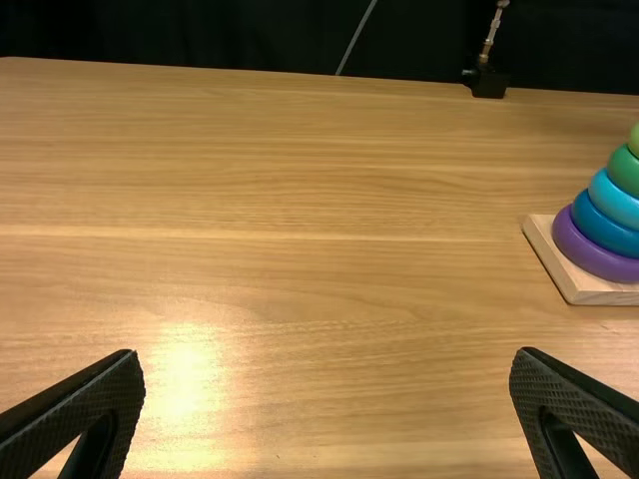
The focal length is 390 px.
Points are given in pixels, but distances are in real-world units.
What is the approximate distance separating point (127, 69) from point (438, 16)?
44.6 centimetres

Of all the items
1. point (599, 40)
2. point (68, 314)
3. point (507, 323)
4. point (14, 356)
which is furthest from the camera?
point (599, 40)

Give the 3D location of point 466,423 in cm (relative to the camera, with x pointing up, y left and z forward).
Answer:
(-10.2, -7.9, 21.2)

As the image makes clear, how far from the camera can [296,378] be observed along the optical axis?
224mm

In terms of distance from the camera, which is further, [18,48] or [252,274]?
[18,48]

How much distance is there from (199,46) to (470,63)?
401mm

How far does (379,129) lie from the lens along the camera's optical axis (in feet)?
1.515

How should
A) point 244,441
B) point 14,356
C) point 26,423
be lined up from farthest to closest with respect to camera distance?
point 14,356 > point 244,441 > point 26,423

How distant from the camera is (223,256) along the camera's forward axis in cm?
29.1

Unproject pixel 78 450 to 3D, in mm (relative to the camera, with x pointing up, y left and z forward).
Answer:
(-33, 38, 61)

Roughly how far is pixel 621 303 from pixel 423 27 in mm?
459

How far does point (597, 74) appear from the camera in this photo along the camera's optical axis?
2.033 ft

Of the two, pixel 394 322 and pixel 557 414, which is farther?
pixel 394 322

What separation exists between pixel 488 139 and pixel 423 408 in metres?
0.358

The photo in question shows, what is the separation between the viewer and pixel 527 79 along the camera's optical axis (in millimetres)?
614

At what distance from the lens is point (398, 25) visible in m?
0.557

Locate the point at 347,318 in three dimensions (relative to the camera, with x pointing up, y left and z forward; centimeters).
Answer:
(-5.4, -1.6, 25.8)

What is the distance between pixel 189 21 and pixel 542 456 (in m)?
0.625

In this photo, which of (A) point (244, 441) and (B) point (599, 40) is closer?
(A) point (244, 441)

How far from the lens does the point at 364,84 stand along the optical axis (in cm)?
56.2

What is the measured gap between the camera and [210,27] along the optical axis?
547 millimetres

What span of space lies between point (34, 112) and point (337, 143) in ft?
1.111

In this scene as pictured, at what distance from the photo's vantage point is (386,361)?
23.7cm
